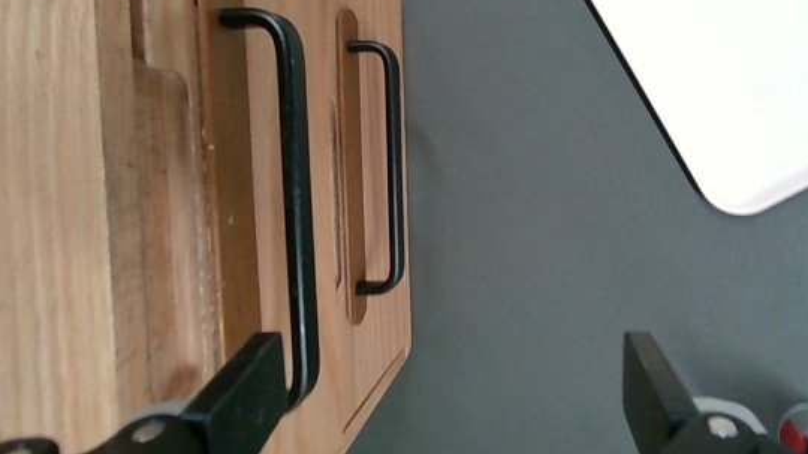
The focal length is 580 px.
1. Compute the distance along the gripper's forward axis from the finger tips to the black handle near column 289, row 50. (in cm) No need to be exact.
8 centimetres
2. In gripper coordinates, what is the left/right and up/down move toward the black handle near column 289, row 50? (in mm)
left 66 millimetres / up 80 millimetres
